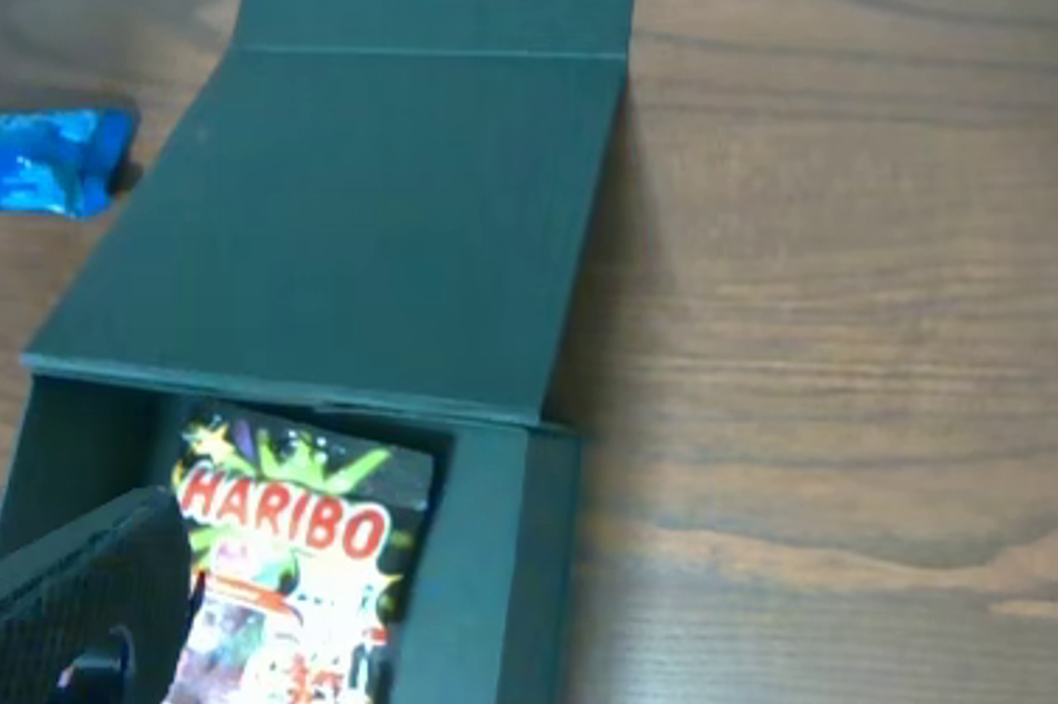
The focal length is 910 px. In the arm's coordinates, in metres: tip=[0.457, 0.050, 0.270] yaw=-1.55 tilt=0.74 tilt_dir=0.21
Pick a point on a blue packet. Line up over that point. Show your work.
Blue packet: at (29, 161)
Going straight down, the gripper lands at: (741, 514)
Offset right in the image ≈ -0.317 m
Offset up in the image ≈ 0.152 m
Image right, in the arm's axes = (cos(yaw), sin(yaw)) = (cos(-1.55), sin(-1.55)) = (0.021, -1.000)
Image up, in the arm's axes = (-sin(yaw), cos(yaw)) = (1.000, 0.021)
Move = offset right × image right + offset up × image up = -0.317 × (0.021, -1.000) + 0.152 × (1.000, 0.021) = (0.145, 0.320) m
New position = tip + move = (0.457, 0.050) + (0.145, 0.320) = (0.602, 0.370) m
Distance to move = √(0.145² + 0.320²) = 0.351 m
Lined up already (within 0.02 m)? 0.351 ≥ 0.02, so no
